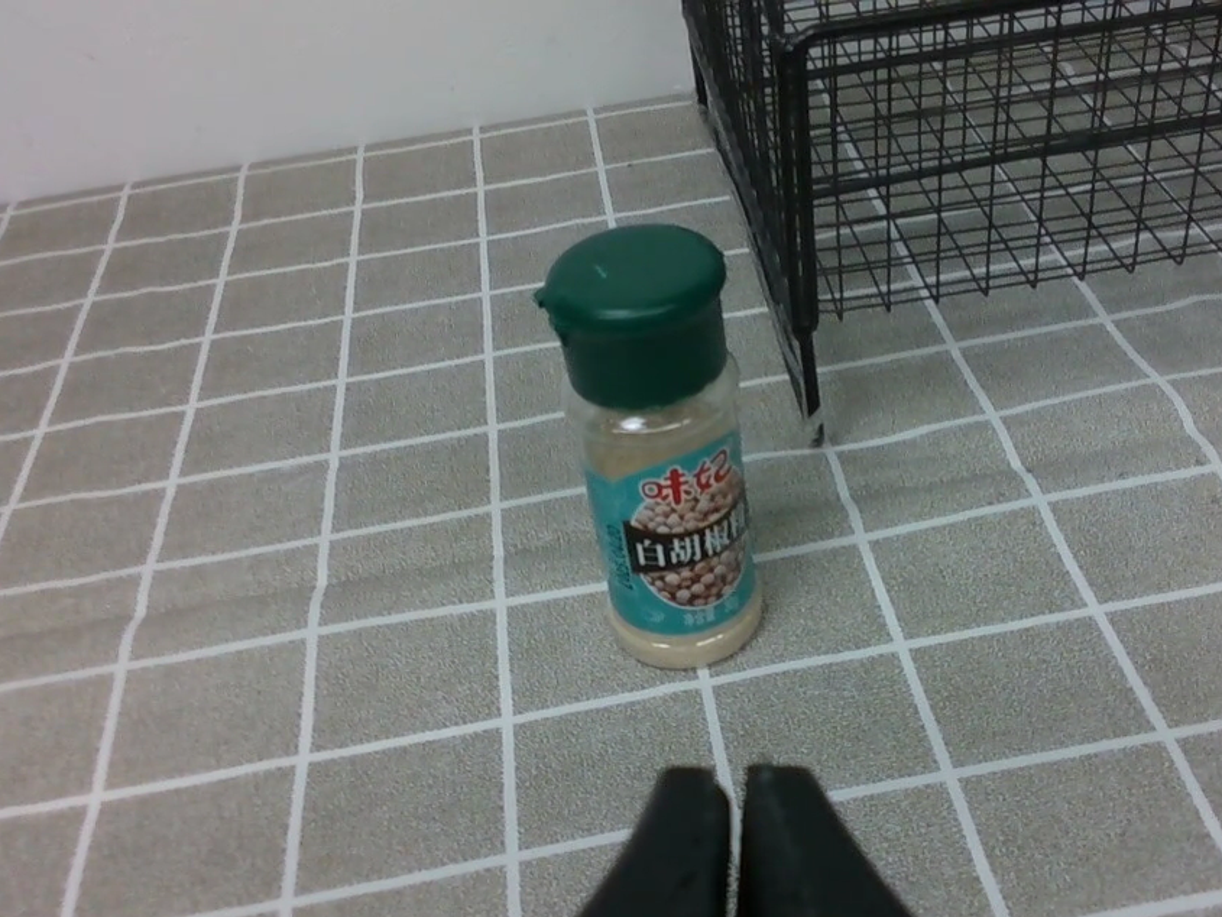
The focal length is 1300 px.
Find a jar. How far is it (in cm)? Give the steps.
Position in the image: (665, 463)
Edge pixels: (585, 454), (740, 438)
Size in the image = √((740 - 585)² + (454 - 438)²) = 156 px
True size ≈ 3.4 cm
Distance from the camera = focal length × true size / size in the image = 1300 × 3.4 / 156 = 28.3 cm
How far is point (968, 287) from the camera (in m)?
0.423
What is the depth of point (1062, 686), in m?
0.299
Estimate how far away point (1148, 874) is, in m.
0.262
